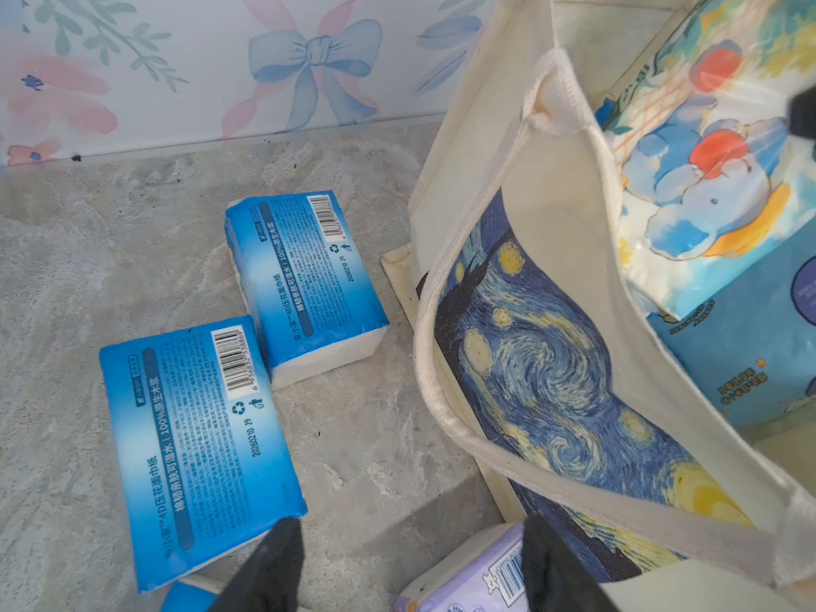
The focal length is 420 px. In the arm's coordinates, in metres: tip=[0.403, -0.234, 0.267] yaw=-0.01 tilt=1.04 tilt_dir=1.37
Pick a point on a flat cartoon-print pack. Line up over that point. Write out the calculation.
Flat cartoon-print pack: pixel (718, 126)
Going straight down, the gripper lands at: (307, 554)
Gap right in the picture: about 0.140 m
Gap up in the picture: about 0.154 m
Picture right, in the arm's axes = (cos(yaw), sin(yaw)) = (cos(-0.01), sin(-0.01)) = (1.000, -0.010)
Picture up, in the arm's axes = (-sin(yaw), cos(yaw)) = (0.010, 1.000)
Move = gap right * picture right + gap up * picture up = 0.140 * (1.000, -0.010) + 0.154 * (0.010, 1.000) = (0.142, 0.153) m
New position = tip + move = (0.403, -0.234) + (0.142, 0.153) = (0.545, -0.081) m
Distance to move = sqrt(0.142^2 + 0.153^2) = 0.209 m
Lined up already (within 0.02 m)? 0.209 >= 0.02, so no
